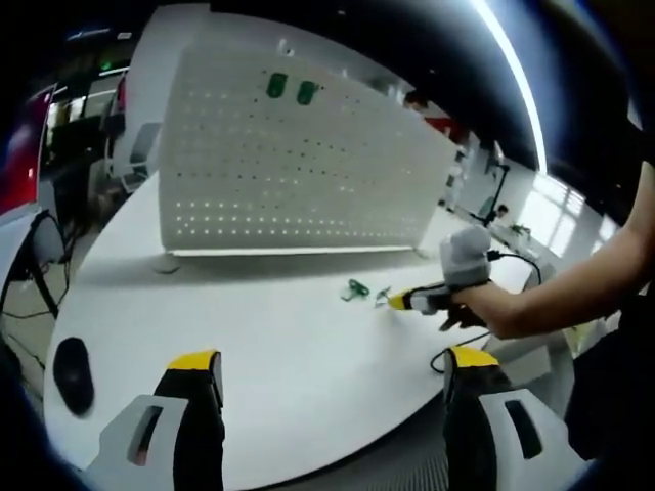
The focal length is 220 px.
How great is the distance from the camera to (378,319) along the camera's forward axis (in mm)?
352

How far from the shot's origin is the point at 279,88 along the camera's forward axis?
0.880ft

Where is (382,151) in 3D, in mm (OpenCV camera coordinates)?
(110, -212, 426)

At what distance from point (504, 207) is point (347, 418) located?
198.93 inches

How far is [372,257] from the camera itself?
551 mm

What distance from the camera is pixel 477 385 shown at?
2.09 inches

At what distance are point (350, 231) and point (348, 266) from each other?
0.284 ft

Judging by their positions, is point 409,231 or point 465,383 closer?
point 465,383

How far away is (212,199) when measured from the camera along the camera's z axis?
32.1 cm

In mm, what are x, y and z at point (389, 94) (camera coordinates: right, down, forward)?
(765, -2040, 2235)

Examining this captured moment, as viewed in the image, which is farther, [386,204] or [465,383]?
[386,204]

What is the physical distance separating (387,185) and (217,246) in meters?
0.392

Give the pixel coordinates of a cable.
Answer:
(434, 360)

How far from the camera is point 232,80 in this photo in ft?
0.743

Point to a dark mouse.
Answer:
(73,374)

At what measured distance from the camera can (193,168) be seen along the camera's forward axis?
27.7 centimetres

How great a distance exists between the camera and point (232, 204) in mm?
344

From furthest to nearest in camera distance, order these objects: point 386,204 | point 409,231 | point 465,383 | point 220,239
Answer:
point 409,231 → point 386,204 → point 220,239 → point 465,383

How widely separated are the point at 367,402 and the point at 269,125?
1.372 ft
